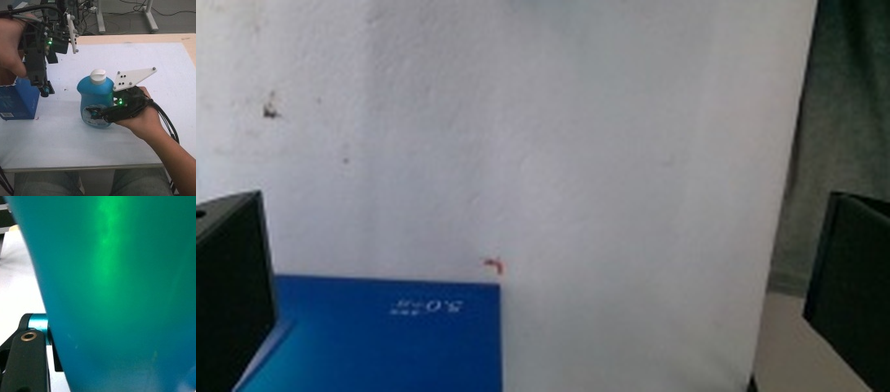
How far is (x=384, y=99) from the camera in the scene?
10.54 inches

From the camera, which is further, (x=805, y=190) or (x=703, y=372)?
(x=805, y=190)

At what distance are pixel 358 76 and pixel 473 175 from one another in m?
0.073

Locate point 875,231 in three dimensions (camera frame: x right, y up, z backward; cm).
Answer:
(5.0, -0.5, -8.9)

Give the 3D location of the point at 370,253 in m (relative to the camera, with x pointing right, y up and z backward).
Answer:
(-0.090, -0.030, -0.288)

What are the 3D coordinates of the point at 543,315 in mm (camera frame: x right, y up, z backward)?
(-1, -65, -306)

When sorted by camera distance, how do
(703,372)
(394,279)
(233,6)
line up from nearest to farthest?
1. (233,6)
2. (394,279)
3. (703,372)

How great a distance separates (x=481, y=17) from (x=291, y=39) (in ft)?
0.296

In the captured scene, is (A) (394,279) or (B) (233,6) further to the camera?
(A) (394,279)

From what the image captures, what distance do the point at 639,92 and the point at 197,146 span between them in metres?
0.220

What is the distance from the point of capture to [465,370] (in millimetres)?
220

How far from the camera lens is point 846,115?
1.221 ft

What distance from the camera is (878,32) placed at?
1.191ft

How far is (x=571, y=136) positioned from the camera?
0.920 ft

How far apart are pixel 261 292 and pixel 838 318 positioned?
0.096 metres

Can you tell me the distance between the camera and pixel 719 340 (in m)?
0.320

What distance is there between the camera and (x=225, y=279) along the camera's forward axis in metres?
0.079

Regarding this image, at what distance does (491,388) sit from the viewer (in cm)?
21.0

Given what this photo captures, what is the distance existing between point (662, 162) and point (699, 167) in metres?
0.019

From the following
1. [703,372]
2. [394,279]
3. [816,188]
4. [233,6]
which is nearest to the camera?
[233,6]

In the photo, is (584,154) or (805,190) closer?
(584,154)

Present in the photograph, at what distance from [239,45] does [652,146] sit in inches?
8.07

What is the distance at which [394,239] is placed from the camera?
0.943 feet
